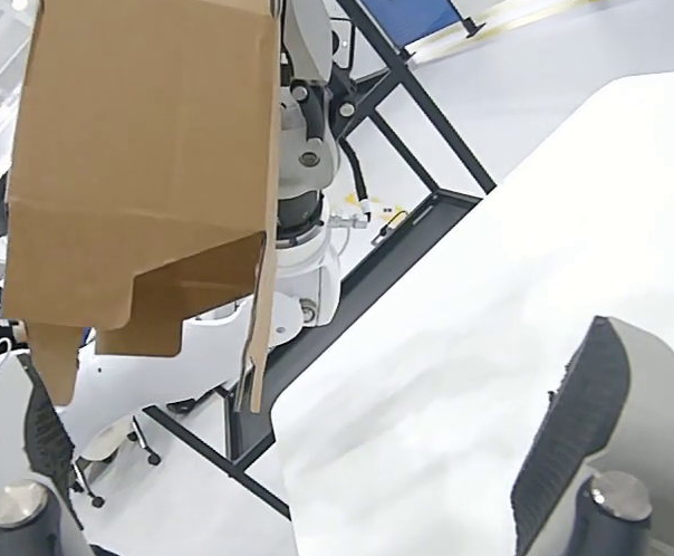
viewer distance to pixel (386, 466):
456 millimetres.
z offset pixel (479, 525) from pixel (89, 200):
194 millimetres.
pixel (89, 200) ↔ pixel (513, 64) distance:
3321 millimetres.
nearer to lens (pixel (583, 183) / pixel (513, 64)):
Pixel (583, 183).
point-to-point distance pixel (664, 552)–pixel (479, 525):
305 millimetres.
